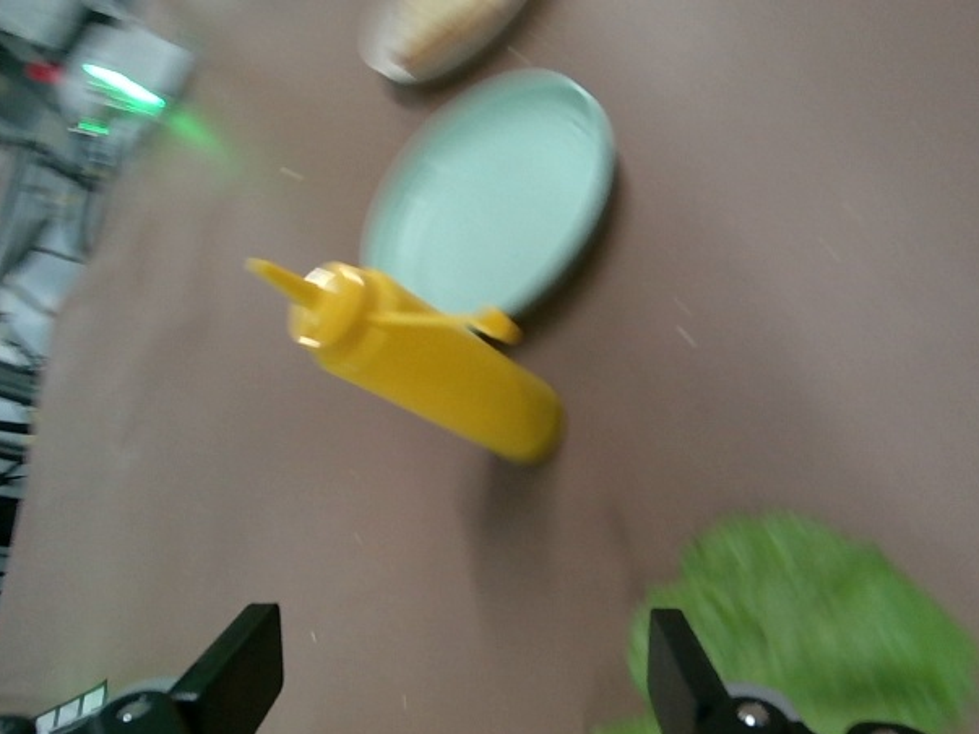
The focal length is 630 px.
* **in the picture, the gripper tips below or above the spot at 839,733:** above
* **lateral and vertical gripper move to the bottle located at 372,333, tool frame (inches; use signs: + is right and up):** -1.7, 2.9
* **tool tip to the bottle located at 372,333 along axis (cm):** 8.7
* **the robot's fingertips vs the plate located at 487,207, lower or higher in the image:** lower
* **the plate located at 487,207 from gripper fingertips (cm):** 33.4
